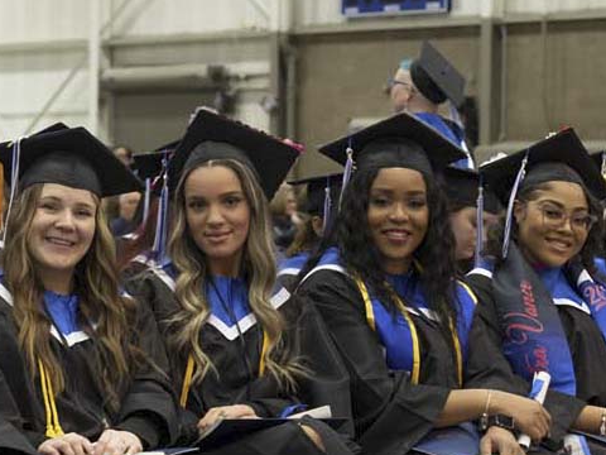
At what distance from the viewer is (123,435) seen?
3565 millimetres

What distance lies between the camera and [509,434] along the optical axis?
12.7 ft

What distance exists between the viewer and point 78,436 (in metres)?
3.50

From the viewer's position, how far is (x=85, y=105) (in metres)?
16.3

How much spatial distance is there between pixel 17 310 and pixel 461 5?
1118 cm

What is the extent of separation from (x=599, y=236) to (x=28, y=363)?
1.88m

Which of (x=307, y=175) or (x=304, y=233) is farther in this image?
(x=307, y=175)

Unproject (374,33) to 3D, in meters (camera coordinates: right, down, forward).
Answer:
(0.69, -1.88, 14.69)

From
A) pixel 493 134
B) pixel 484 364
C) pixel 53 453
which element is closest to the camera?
pixel 53 453

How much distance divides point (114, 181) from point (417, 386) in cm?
98

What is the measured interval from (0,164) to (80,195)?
366 millimetres

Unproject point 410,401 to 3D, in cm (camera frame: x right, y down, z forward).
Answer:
(28, 46, 396)

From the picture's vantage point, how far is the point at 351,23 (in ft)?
48.8

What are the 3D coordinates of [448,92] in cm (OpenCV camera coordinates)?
(60, -55, 618)

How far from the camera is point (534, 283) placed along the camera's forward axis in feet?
14.4

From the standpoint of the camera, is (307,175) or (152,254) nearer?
(152,254)

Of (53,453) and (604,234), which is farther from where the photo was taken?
(604,234)

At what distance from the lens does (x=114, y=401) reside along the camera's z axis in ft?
12.4

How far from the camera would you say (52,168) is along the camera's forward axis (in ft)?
12.8

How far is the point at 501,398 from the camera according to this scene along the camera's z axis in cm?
400

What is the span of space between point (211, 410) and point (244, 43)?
1169 centimetres

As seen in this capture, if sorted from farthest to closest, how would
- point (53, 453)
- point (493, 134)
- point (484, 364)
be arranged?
point (493, 134)
point (484, 364)
point (53, 453)

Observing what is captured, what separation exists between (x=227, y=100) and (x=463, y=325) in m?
11.2
